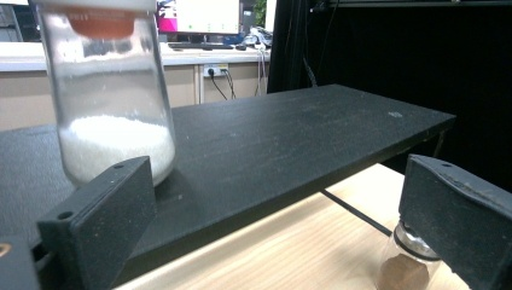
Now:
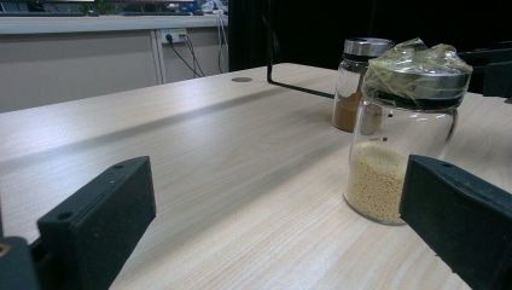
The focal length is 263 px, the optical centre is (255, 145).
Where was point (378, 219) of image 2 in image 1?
out of view
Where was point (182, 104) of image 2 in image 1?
hidden
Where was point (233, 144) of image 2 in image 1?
out of view
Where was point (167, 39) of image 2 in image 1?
[209, 73]
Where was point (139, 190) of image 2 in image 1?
on the gripper
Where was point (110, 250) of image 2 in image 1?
on the gripper
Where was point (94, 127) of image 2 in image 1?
hidden
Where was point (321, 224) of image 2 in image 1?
out of view
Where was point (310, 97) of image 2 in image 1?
[352, 219]
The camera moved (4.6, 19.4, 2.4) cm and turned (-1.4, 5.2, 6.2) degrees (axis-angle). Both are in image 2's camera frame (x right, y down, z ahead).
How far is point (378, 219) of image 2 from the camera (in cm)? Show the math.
In image 1: out of view, so can't triangulate
Depth by eye ~ 18.8 cm
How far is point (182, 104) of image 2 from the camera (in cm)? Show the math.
In image 1: hidden, so can't triangulate
Depth by eye ~ 43.5 cm
